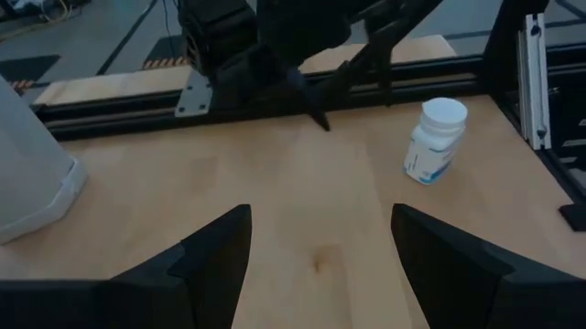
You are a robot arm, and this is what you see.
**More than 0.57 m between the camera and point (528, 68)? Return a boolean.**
False

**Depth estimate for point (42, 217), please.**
0.334 m

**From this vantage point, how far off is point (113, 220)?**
0.339 m

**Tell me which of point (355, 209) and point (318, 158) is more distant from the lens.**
Point (318, 158)

